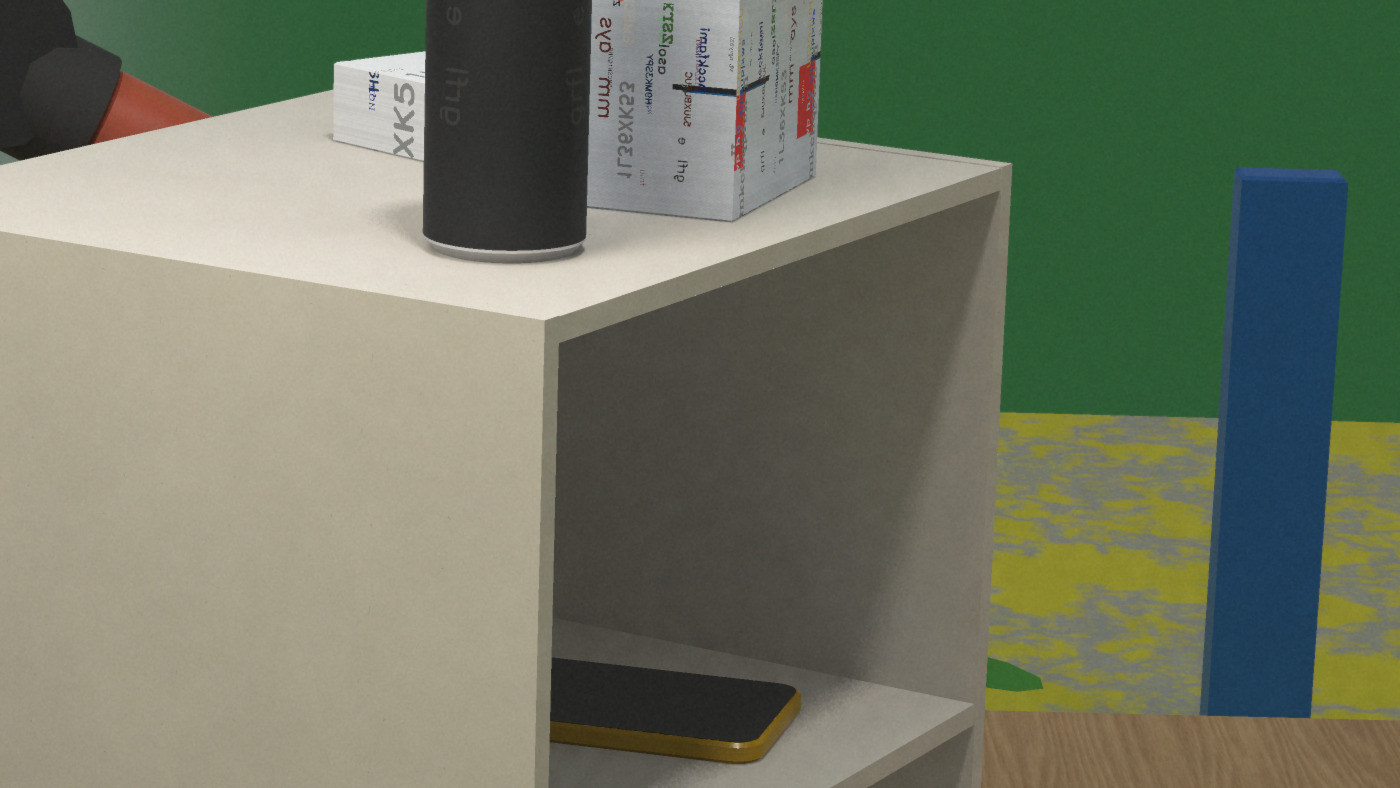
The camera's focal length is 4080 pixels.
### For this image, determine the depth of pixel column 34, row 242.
I'd estimate 1.32 meters.

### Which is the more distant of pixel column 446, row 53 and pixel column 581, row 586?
Looks like pixel column 581, row 586.

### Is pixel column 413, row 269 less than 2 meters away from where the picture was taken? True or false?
true

